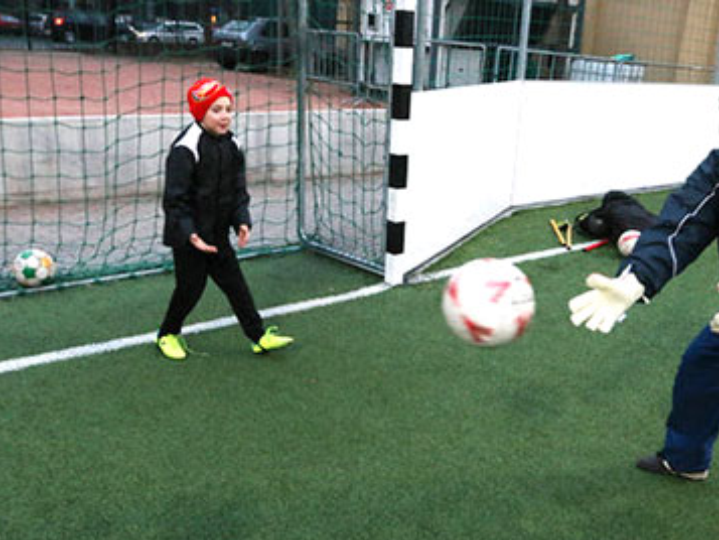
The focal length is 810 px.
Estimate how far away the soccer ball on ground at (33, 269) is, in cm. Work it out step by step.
Edges: (11, 266), (56, 266)
Actual size ≈ 31.3 cm
Size in pixels = 56 - 11 = 45 px
Depth = focal length · actual size / size in pixels = 810 · 31.3 / 45 = 563.4 cm
